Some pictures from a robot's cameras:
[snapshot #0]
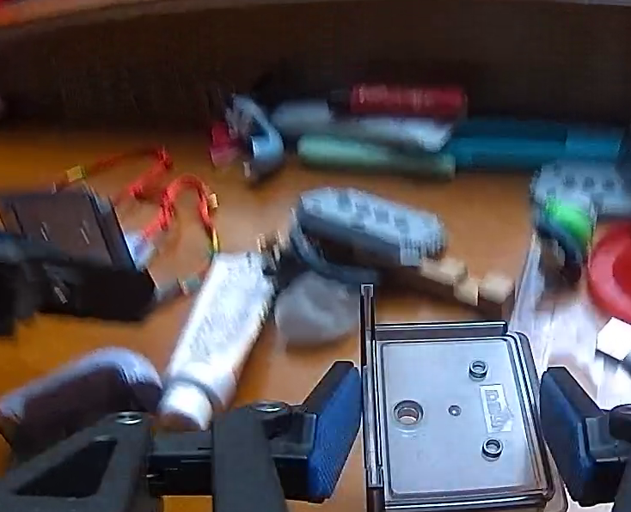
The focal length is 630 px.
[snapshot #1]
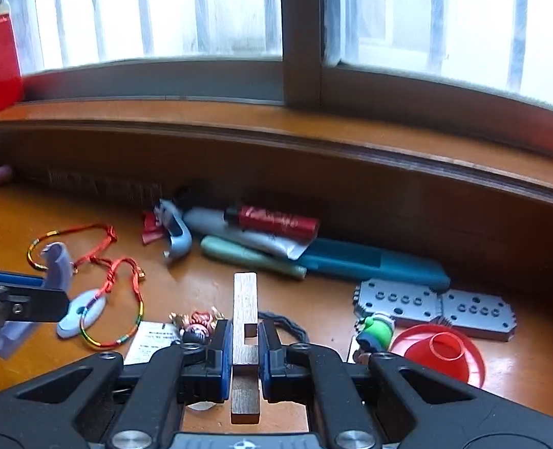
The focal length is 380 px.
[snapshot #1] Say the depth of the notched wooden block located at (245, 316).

13.8 cm.

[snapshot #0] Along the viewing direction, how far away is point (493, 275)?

26.8 cm.

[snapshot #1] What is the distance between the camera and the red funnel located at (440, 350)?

21.5 cm.

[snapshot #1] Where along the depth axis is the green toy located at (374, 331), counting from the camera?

23.0 cm.

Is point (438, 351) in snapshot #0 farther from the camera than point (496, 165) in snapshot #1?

No.

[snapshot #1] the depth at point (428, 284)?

28.8 cm.

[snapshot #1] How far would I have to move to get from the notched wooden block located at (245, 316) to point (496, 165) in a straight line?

25.4 cm.

